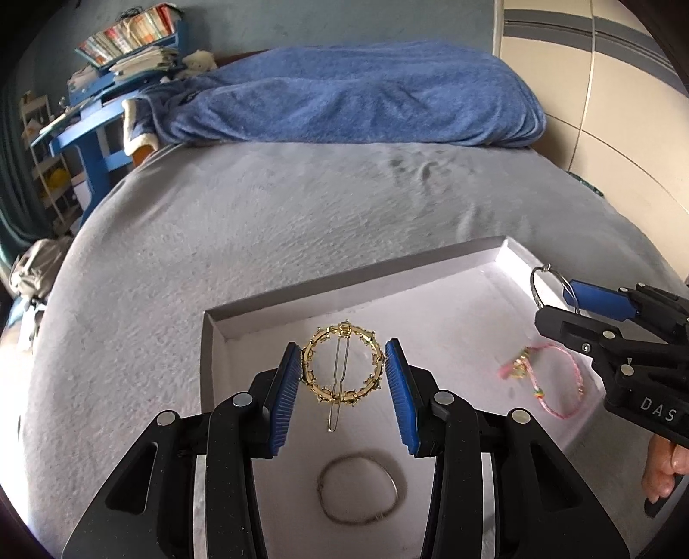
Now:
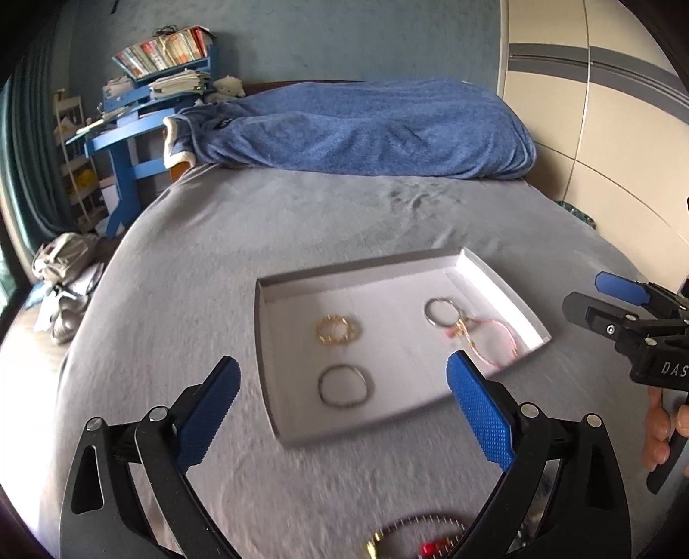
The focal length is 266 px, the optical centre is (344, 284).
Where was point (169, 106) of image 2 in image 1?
[133, 89]
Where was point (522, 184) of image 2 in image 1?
[530, 152]
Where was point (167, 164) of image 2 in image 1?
[127, 151]
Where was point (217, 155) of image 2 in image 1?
[182, 134]
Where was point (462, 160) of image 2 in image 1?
[467, 125]
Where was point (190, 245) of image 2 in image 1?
[137, 251]
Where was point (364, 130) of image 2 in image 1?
[352, 91]
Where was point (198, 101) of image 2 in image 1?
[164, 79]
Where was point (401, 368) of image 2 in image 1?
hidden
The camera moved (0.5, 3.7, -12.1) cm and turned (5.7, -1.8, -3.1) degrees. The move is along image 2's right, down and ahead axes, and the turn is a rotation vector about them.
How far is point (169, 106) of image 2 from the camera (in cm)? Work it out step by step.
Same point in image 1: (133, 89)
Lens distortion: too large to triangulate
Depth ≈ 80.5 cm
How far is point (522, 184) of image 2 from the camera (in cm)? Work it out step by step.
Same point in image 1: (530, 152)
Lens distortion: too large to triangulate
Depth ≈ 82.9 cm
